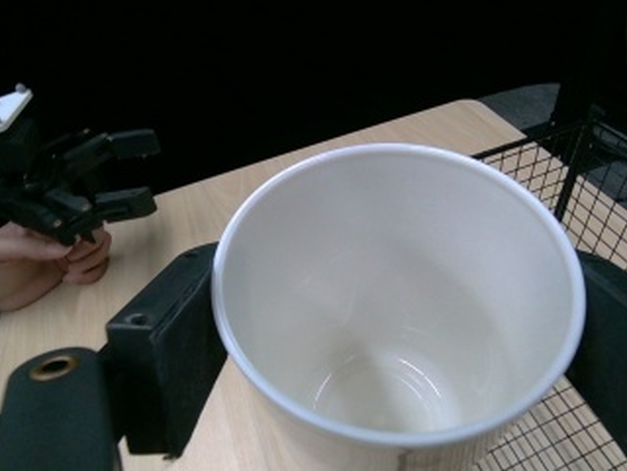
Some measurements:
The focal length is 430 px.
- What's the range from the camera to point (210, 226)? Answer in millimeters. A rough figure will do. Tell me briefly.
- Approximately 475 mm.
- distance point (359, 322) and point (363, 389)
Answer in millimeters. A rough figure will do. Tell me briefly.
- That's roughly 21 mm.
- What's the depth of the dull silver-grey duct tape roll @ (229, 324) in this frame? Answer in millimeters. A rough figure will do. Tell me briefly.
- The camera can't see the dull silver-grey duct tape roll from here.
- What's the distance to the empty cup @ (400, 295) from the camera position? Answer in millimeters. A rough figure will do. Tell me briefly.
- About 124 mm.
